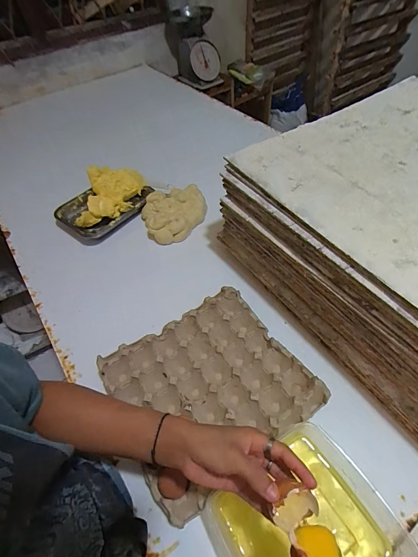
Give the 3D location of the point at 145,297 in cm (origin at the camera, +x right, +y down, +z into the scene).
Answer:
(-39.9, 12.1, 184.9)

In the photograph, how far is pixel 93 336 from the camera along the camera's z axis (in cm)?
185.5

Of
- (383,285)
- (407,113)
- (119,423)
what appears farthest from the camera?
(407,113)

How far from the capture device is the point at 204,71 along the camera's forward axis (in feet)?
5.73

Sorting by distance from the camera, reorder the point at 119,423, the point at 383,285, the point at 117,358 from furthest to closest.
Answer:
the point at 117,358 → the point at 383,285 → the point at 119,423

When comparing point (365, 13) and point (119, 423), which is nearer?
point (119, 423)

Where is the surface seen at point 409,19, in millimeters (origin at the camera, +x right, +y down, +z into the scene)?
(1168, -1508, 1725)

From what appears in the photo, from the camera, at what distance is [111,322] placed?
6.252ft

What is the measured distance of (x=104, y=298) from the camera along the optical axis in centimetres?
190.2

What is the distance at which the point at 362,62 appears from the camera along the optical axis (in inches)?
72.19

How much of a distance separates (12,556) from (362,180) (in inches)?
25.47

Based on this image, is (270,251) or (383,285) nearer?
(383,285)

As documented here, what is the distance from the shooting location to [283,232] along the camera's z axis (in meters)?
0.52

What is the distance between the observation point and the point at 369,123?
647mm

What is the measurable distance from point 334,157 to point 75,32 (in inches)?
87.62

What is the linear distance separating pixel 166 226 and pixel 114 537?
617 mm

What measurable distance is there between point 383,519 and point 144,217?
817 millimetres

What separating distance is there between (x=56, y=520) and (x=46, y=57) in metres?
2.03

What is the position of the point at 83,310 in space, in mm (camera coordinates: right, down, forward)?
(-807, 204, 1909)

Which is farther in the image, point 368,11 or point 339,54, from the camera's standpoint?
point 368,11

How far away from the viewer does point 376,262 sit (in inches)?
16.45

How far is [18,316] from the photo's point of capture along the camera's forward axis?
1520mm

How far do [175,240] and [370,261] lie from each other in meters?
0.51
